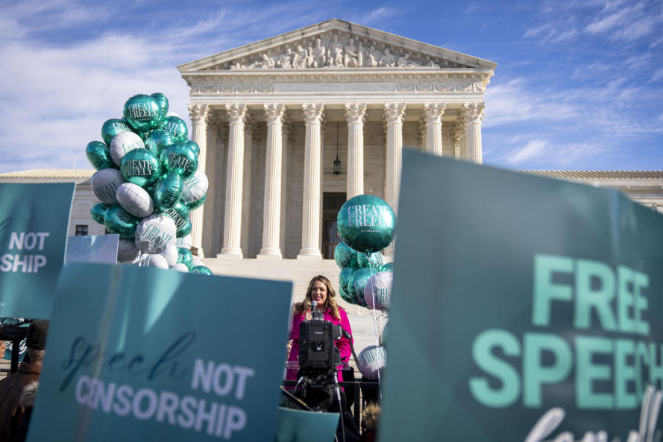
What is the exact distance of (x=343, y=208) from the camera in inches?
315

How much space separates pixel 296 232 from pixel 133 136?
22.0m

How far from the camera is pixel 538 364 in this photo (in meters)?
2.32

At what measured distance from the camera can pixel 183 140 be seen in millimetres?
10648

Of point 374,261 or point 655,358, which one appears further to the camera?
point 374,261

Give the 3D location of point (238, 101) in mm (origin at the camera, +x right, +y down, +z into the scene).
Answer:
(-5101, -6533, 28566)

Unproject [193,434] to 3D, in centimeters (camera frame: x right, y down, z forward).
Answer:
(-69, 107, 261)

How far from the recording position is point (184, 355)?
269cm

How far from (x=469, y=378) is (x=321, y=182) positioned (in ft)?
88.2

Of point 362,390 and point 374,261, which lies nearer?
point 362,390

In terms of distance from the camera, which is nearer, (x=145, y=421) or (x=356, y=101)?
(x=145, y=421)

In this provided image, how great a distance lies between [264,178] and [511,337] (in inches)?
1183

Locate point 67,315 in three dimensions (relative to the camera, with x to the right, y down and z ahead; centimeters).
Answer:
(-141, 50, 279)

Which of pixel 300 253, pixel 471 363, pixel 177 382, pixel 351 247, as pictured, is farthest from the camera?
pixel 300 253

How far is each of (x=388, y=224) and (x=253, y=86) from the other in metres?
22.7

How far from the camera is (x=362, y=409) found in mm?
6801

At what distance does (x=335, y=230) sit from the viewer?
32.8 m

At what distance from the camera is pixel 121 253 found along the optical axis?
32.2 ft

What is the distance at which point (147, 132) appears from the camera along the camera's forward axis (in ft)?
34.0

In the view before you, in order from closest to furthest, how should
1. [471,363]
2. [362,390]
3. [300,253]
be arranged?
1. [471,363]
2. [362,390]
3. [300,253]

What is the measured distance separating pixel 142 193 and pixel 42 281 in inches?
211

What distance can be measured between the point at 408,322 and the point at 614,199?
1.18m

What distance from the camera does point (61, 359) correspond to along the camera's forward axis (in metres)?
2.73
